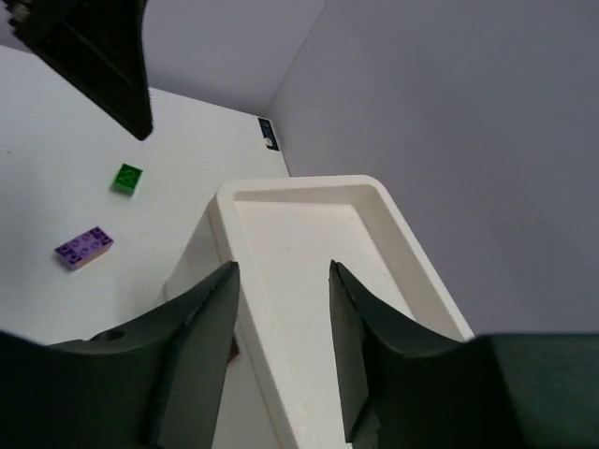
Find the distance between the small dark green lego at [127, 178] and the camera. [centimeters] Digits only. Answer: 56.8
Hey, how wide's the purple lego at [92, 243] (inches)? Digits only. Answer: 1.3
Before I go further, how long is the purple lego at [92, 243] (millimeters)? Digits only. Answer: 62
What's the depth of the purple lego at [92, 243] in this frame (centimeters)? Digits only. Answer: 47.3
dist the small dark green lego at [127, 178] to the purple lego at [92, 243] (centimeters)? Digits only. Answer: 13.7
